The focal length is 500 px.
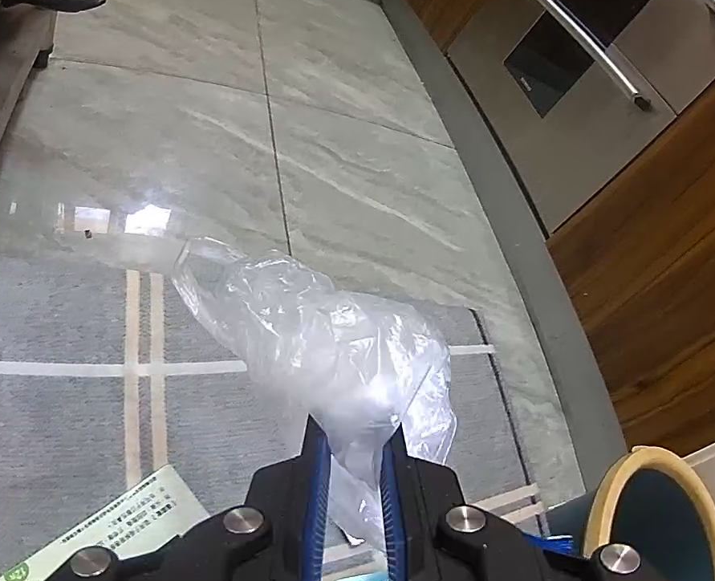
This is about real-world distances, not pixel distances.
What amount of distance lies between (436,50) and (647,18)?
619 mm

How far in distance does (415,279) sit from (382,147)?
0.314 meters

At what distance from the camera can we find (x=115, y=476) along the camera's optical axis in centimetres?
21.3

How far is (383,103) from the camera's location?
1.043 meters

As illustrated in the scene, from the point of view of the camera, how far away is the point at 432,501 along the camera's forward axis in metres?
0.080

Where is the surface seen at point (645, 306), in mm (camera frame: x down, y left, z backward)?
(19, -422, -636)

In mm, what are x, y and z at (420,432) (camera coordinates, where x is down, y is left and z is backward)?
(33, -15, -112)

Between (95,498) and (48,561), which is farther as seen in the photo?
(95,498)

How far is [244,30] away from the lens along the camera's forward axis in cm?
96.2

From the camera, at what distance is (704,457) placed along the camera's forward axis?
0.435 m

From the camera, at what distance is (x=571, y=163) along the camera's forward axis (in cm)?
77.8

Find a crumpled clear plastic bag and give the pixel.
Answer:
(330, 344)

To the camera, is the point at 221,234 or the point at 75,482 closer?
the point at 75,482

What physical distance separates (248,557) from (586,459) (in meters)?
0.768

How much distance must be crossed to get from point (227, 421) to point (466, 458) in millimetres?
164

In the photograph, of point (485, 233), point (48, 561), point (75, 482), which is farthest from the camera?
point (485, 233)

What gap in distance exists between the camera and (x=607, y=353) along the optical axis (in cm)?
68.8

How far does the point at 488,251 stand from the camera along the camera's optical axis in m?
0.902
